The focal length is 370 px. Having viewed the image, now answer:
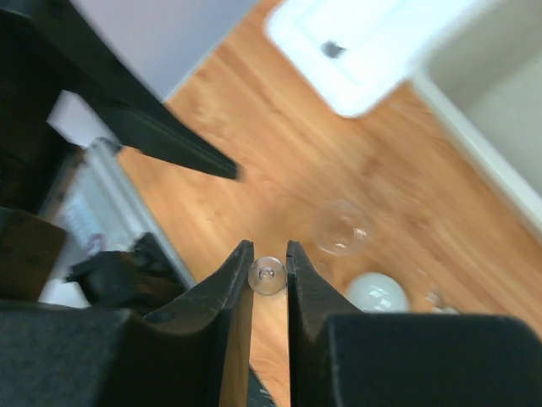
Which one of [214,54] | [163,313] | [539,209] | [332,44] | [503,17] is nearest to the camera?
[163,313]

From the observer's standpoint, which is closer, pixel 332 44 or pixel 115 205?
pixel 332 44

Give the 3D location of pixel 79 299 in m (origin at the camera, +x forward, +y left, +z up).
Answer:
(0.393, 0.203, -0.102)

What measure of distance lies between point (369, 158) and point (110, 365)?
17.48 inches

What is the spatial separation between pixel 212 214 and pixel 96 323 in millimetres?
496

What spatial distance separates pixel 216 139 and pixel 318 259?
23.7 centimetres

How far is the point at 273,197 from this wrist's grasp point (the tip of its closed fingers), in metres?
0.344

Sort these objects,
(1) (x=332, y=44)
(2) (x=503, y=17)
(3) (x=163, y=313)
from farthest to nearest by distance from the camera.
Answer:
(1) (x=332, y=44)
(2) (x=503, y=17)
(3) (x=163, y=313)

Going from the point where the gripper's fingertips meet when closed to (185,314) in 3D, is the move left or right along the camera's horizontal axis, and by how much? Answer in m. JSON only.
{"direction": "left", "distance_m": 0.018}

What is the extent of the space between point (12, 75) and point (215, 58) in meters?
0.474

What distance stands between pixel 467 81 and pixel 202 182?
365 mm

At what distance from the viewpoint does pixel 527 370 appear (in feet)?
0.098

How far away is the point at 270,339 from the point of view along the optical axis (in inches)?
18.06

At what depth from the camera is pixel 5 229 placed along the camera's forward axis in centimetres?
15.1

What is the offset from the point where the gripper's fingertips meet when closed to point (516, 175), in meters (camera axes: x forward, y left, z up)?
(0.107, -0.179, 0.039)

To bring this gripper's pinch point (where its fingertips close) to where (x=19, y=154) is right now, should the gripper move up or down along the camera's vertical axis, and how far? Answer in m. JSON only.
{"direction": "up", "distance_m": 0.038}

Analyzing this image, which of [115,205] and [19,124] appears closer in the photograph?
[19,124]

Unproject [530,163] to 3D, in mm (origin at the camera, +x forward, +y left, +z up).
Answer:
(375, -279, 43)

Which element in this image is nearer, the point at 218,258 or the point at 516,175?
the point at 516,175

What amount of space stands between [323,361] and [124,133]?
179mm

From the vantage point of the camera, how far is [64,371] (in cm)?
3.2

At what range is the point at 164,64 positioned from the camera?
611 mm

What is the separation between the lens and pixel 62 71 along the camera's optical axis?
154 millimetres

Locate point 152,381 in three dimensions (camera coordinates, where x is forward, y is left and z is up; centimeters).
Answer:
(4.4, 1.4, -2.1)

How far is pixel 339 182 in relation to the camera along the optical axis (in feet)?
1.509

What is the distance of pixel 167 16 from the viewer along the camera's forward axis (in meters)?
0.553

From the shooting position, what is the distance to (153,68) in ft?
1.988
